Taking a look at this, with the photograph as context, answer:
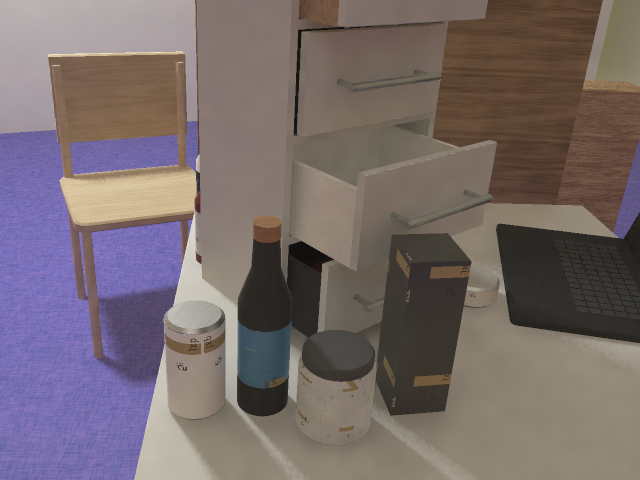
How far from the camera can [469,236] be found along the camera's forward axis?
1.247m

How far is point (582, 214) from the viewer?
4.535 feet

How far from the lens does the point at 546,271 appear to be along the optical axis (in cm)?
110.9

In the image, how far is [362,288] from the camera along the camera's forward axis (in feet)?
2.880

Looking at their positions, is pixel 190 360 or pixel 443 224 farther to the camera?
pixel 443 224

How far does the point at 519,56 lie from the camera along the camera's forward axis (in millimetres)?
1419

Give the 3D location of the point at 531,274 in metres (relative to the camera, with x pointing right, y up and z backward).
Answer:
(0.349, -0.057, -1.096)

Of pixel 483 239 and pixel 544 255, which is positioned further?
pixel 483 239

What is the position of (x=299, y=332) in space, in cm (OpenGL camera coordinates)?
(-2.8, -12.8, -92.1)

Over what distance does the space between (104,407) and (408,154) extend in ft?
4.221

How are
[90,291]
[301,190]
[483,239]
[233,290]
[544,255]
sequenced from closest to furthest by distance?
1. [301,190]
2. [233,290]
3. [544,255]
4. [483,239]
5. [90,291]

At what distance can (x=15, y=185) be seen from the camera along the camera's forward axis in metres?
3.282

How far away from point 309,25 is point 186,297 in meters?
0.445

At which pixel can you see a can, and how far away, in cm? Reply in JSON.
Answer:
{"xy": [195, 359], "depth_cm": 70.9}

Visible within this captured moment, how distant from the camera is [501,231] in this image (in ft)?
4.093

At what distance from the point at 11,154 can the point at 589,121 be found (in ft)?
9.768

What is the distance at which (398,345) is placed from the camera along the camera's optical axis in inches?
28.98

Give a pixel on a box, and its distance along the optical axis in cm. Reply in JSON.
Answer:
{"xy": [421, 321], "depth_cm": 72.3}

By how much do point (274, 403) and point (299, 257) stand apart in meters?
0.351
